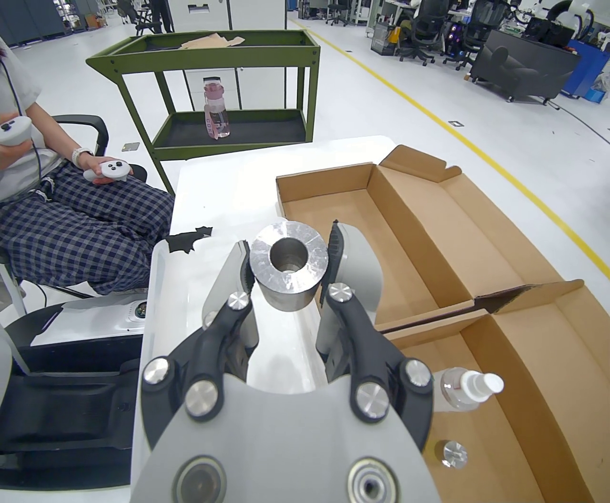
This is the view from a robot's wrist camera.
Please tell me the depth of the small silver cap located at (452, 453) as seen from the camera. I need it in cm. The camera is 21 centimetres from the small silver cap located at (452, 453).
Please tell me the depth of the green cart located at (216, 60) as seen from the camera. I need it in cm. Roughly 65 centimetres.
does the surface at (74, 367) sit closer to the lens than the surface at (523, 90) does Yes.
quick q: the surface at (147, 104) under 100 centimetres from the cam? No.
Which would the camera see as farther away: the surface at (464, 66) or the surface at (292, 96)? The surface at (464, 66) is the farther one.
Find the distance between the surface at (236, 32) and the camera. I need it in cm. 86 centimetres or so.
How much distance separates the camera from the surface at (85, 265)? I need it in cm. It's about 49 centimetres away.
